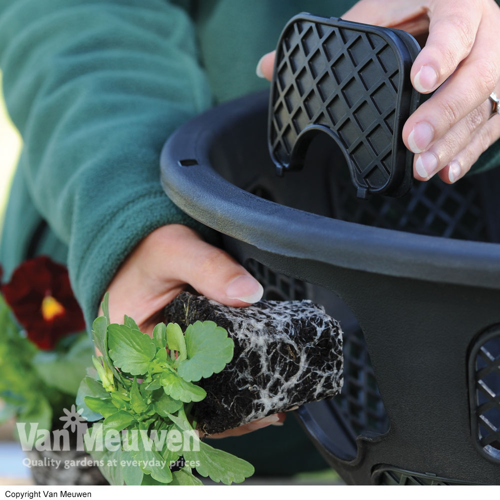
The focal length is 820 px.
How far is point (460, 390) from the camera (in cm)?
35.3
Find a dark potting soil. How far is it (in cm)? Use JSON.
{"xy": [265, 358], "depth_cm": 38.4}
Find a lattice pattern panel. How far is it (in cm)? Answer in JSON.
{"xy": [341, 98], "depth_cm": 41.2}
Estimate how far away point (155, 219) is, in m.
0.46
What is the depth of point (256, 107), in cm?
52.7
